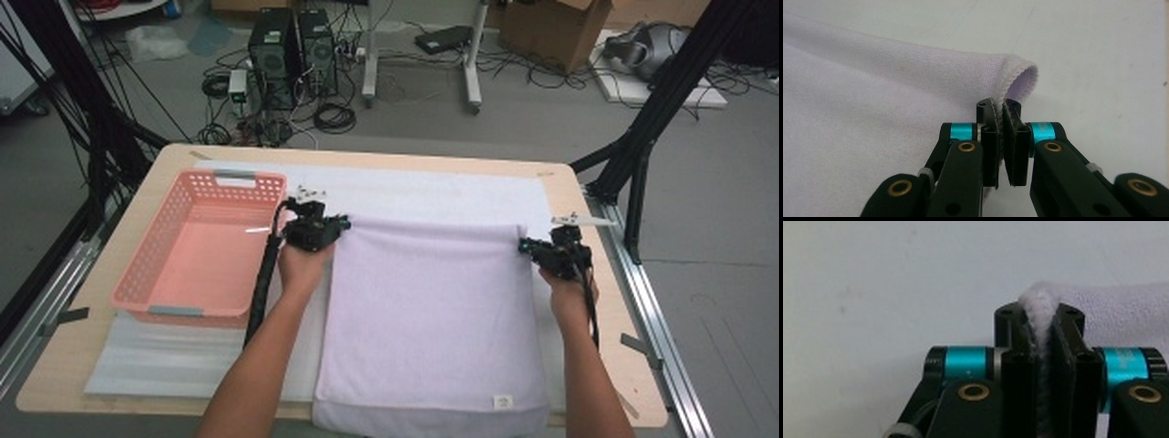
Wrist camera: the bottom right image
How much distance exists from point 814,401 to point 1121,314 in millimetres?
140

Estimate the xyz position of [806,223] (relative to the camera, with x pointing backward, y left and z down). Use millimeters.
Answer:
(-193, 87, -55)

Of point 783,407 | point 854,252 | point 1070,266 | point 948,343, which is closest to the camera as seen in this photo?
point 783,407

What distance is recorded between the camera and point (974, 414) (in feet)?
0.215

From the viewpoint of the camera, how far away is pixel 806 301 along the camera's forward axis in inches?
6.52

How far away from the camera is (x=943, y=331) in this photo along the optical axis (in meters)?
0.168

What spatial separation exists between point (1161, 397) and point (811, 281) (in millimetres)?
155

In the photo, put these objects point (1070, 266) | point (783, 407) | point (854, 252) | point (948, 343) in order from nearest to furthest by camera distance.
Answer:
point (783, 407), point (948, 343), point (854, 252), point (1070, 266)

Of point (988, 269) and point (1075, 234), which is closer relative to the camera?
point (988, 269)

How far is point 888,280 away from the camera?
0.181 metres

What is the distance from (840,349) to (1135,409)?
12.3 cm

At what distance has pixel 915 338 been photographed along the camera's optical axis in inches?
6.46

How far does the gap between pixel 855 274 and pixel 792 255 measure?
0.031 metres

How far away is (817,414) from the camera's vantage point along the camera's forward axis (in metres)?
0.139

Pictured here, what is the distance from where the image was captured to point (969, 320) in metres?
0.174

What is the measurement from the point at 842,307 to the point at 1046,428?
0.367ft

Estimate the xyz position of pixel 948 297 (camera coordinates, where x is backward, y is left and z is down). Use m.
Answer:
(-0.180, 0.013, -0.016)

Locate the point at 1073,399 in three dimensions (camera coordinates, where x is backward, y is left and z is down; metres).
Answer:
(-0.081, -0.021, 0.015)

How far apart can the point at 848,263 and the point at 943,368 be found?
0.389 feet

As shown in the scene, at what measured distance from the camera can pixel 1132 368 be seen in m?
0.081

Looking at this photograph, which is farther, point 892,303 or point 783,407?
point 892,303

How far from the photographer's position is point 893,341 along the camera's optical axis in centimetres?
16.1

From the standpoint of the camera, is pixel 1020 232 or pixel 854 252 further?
pixel 1020 232
